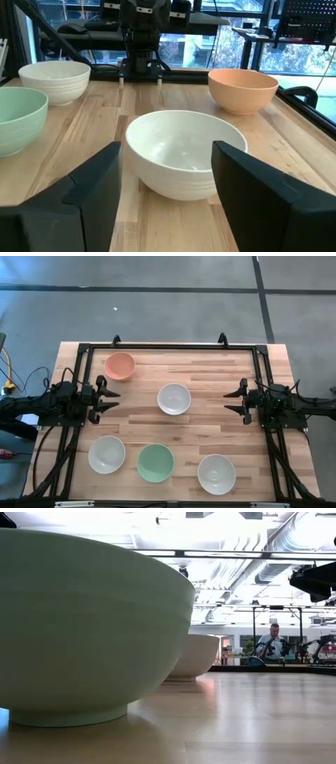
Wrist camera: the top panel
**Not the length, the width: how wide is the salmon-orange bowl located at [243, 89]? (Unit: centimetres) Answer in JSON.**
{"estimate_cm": 13.0}

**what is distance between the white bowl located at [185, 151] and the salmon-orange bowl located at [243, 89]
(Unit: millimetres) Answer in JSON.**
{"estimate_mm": 215}

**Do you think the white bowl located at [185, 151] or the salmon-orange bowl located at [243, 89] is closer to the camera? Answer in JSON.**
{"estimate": "white bowl"}

